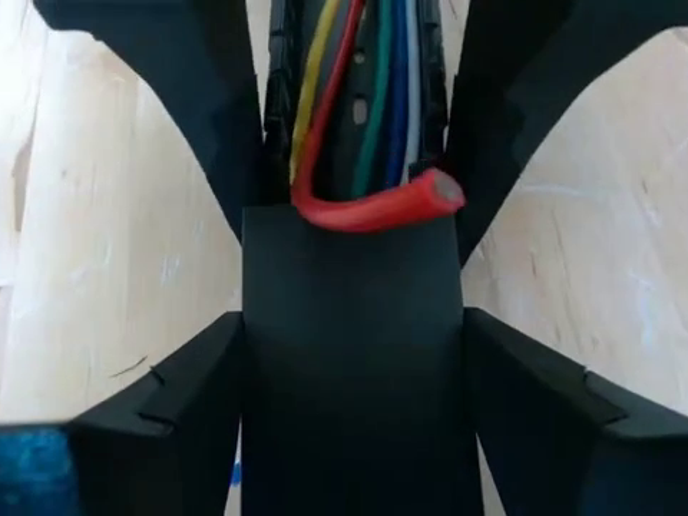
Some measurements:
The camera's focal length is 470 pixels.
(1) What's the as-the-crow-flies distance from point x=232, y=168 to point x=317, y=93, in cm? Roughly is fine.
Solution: Best guess: 3 cm.
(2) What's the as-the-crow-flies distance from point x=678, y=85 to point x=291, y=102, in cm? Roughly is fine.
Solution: Best guess: 13 cm.
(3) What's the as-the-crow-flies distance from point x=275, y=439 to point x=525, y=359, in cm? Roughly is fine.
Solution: Best guess: 5 cm.
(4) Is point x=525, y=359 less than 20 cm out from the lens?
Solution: Yes.
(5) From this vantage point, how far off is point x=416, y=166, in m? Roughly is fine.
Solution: Close to 0.10 m.
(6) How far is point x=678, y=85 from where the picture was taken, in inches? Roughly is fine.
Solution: Somewhere near 6 in.
